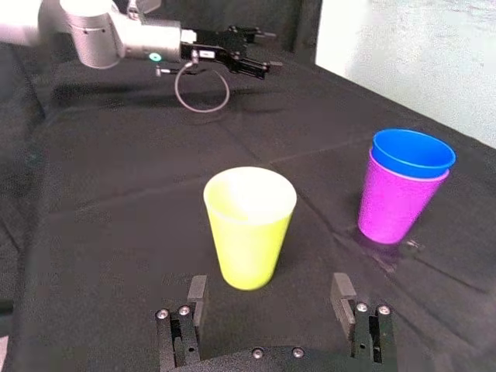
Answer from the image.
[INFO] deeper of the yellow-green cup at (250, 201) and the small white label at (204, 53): The small white label.
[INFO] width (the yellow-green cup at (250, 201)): 0.054 m.
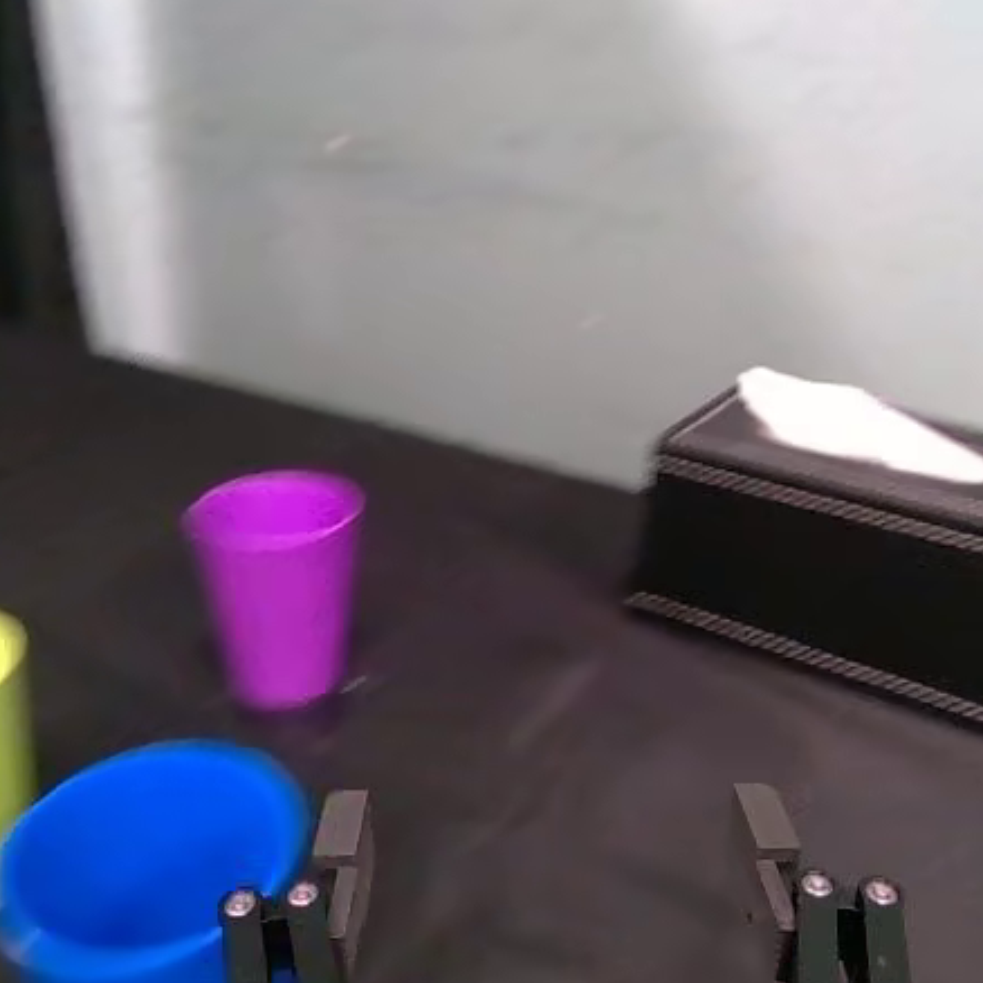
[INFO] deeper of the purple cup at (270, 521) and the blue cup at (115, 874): The purple cup.
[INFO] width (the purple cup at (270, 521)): 0.057 m.
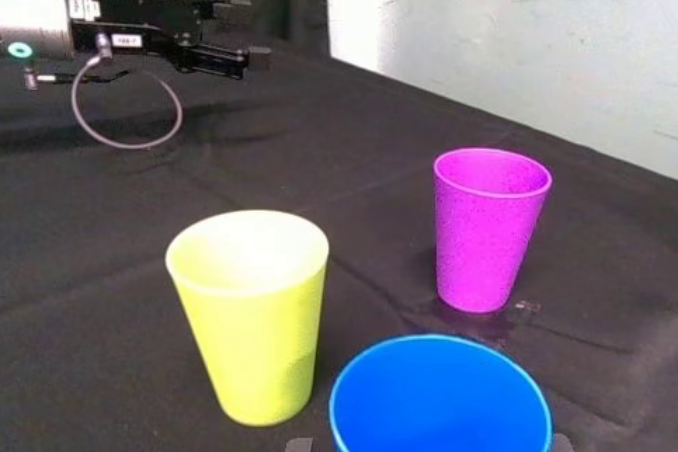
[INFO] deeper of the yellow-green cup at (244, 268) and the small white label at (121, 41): The small white label.
